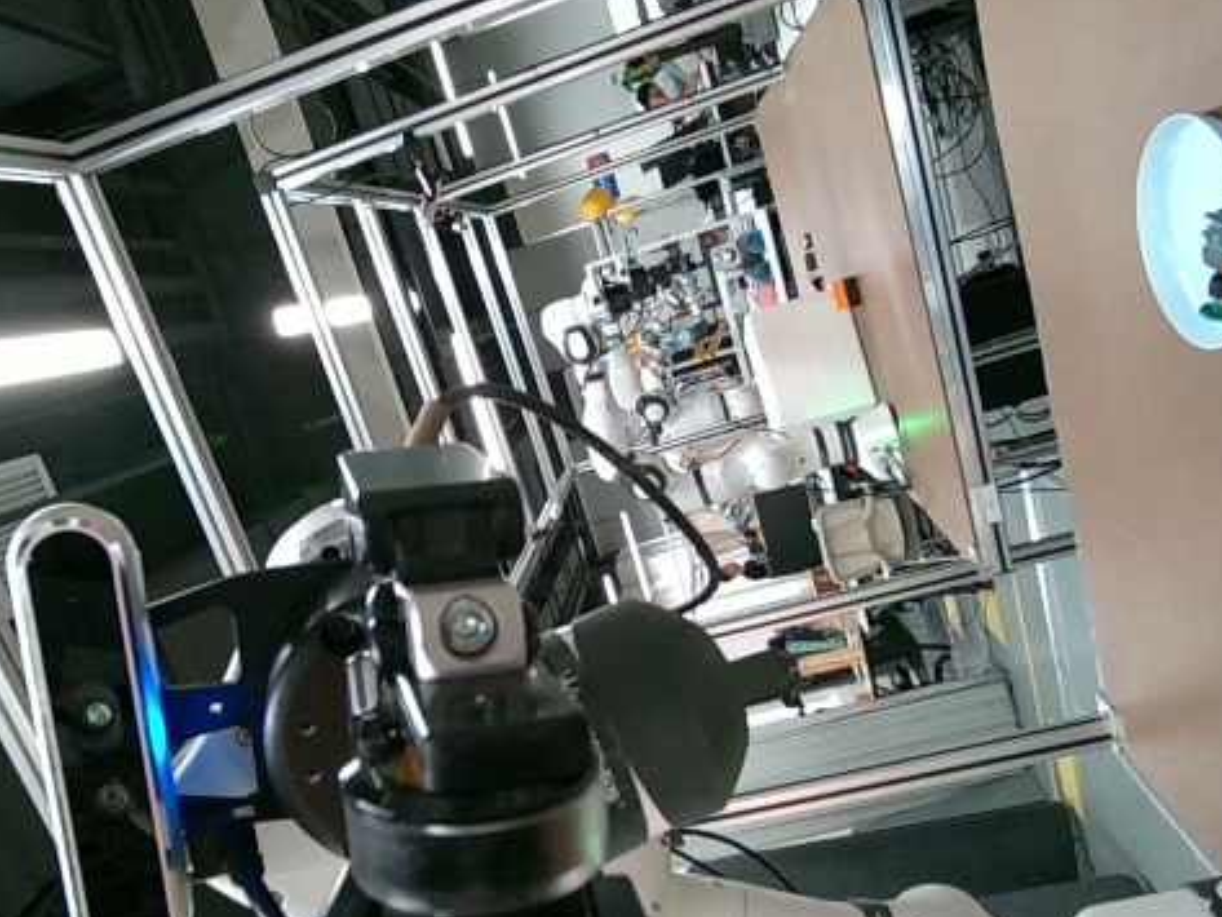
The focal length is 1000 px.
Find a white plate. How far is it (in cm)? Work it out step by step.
Location: (1197, 166)
Endpoints: (1207, 117), (1207, 347)
Apparent size = 347 - 117 = 230 px
Physical size ≈ 18.1 cm
Depth = focal length · physical size / apparent size = 1000 · 18.1 / 230 = 78.7 cm
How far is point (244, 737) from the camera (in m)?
0.275
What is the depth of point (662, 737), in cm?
35.2
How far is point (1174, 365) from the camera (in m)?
0.929
